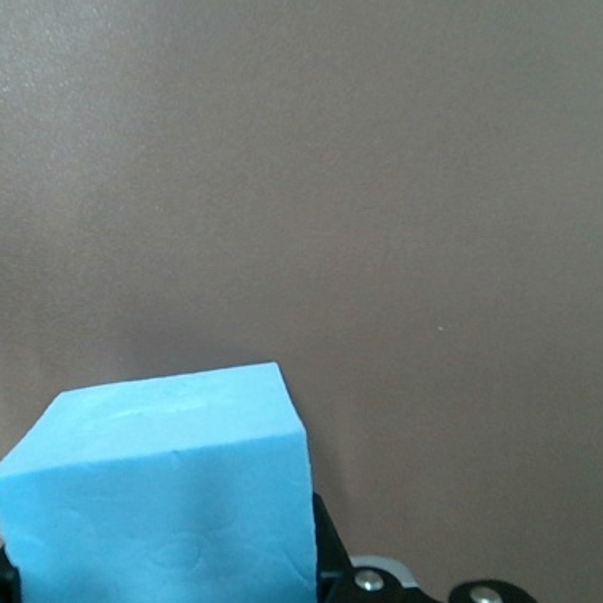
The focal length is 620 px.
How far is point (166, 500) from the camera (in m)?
0.112
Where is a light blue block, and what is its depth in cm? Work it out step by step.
Pixel: (150, 503)
Edges: (8, 553), (311, 513)
Span in the image = sqrt((311 - 8)^2 + (553 - 513)^2) = 306 px
Physical span ≈ 5.7 cm
Distance from the camera = focal length * physical span / span in the image = 620 * 5.7 / 306 = 11.5 cm
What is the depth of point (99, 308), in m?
0.171
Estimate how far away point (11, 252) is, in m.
0.169
